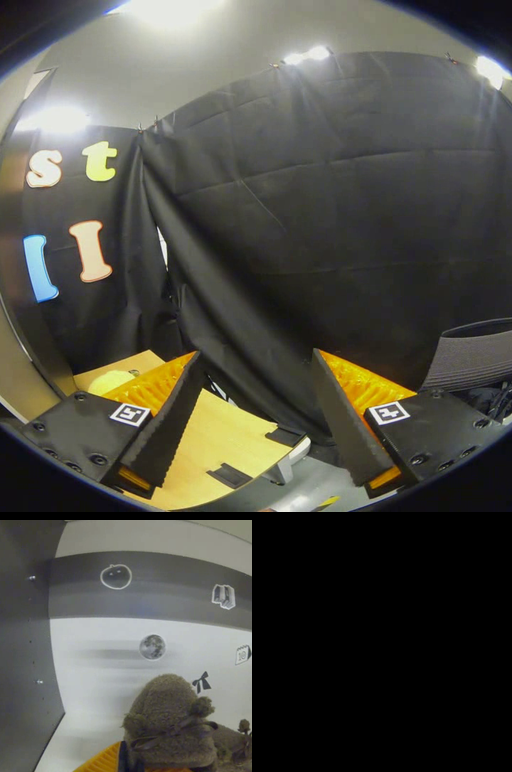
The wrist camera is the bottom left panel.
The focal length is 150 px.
depth of the moon at x=152, y=646 (inches)	9
the calendar at x=243, y=654 z distance from camera (inches)	9
lens-to-black bow at x=204, y=682 distance (inches)	10
